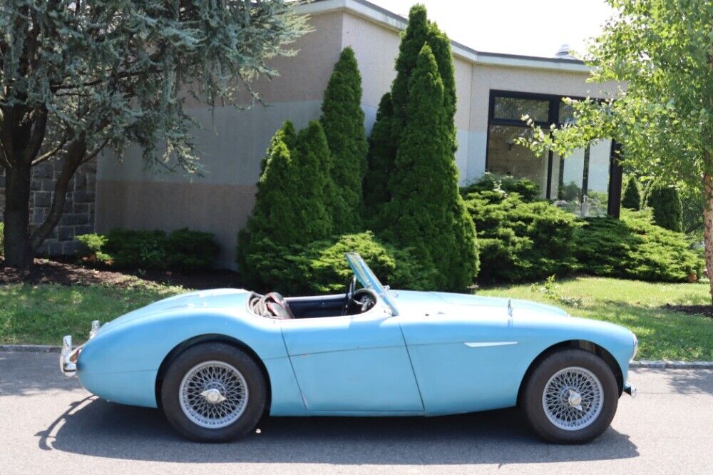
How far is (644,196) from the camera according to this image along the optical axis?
70.8 feet

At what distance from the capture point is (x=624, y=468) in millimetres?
4680

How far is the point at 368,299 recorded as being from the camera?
5.61 m

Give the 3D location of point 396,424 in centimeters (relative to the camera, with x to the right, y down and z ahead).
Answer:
(29, 139, 553)

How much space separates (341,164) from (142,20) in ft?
11.9

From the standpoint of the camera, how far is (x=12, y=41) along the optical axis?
989 cm

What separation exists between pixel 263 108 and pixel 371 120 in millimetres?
1981

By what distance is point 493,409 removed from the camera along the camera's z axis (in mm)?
5477

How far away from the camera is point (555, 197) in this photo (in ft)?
56.1

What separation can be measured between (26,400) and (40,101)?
564 cm

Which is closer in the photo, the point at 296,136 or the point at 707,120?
the point at 707,120

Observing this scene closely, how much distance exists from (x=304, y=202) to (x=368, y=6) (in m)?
3.84

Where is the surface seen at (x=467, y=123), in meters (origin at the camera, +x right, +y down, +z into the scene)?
(2.36, -2.44, 15.86)

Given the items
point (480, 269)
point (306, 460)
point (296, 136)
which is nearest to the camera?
point (306, 460)

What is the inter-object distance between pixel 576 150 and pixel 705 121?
722 cm

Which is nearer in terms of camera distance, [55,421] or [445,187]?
[55,421]

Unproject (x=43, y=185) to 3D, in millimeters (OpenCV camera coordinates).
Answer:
(-6209, -1027, 14781)

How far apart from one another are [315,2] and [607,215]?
857 cm

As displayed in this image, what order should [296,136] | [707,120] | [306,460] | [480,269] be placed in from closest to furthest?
[306,460]
[707,120]
[296,136]
[480,269]

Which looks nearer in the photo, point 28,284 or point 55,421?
point 55,421

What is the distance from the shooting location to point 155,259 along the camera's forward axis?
13.0 m

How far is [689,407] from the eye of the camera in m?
6.30

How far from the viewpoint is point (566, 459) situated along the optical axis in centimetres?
483
